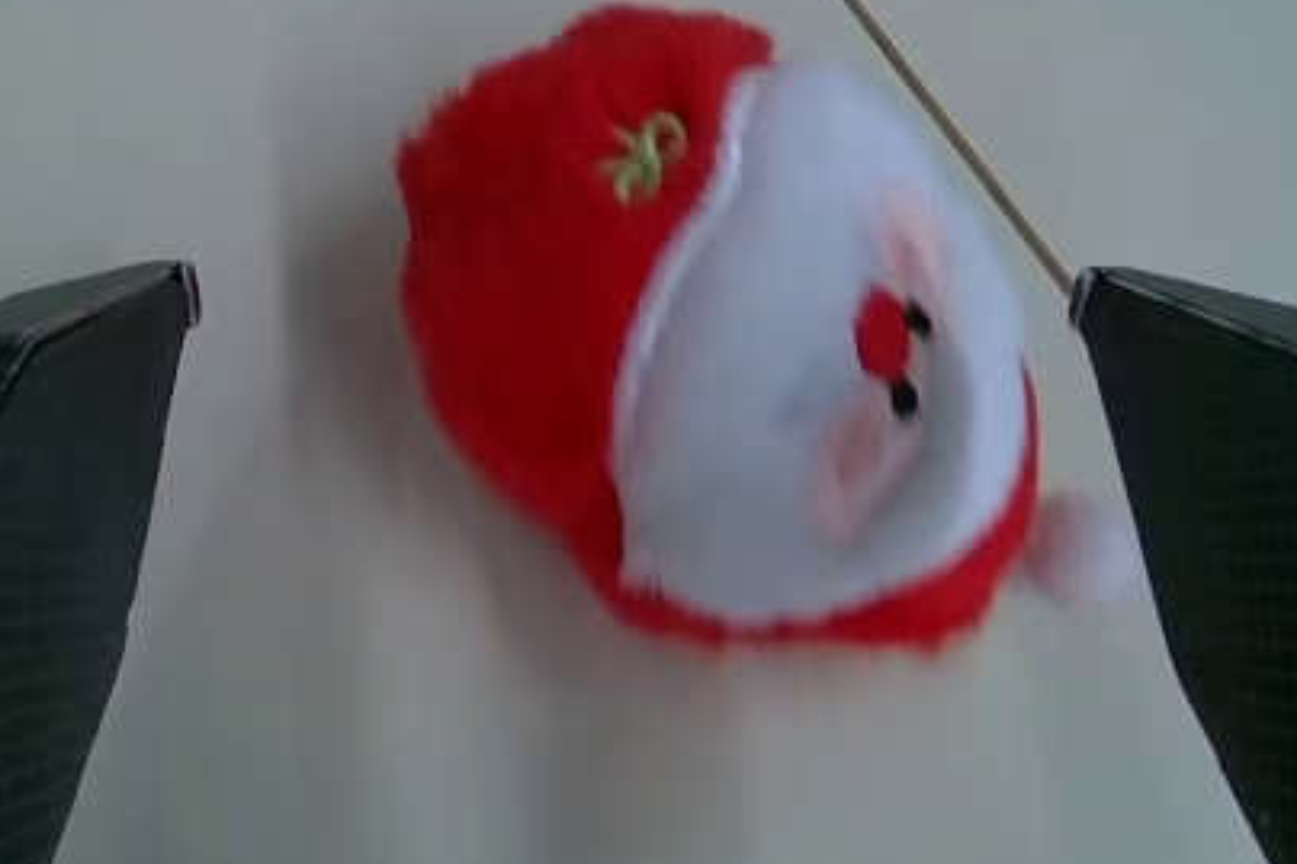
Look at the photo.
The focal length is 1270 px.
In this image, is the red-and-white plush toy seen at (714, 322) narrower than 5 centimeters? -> no
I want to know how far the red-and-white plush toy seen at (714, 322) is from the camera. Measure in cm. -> 13 centimeters
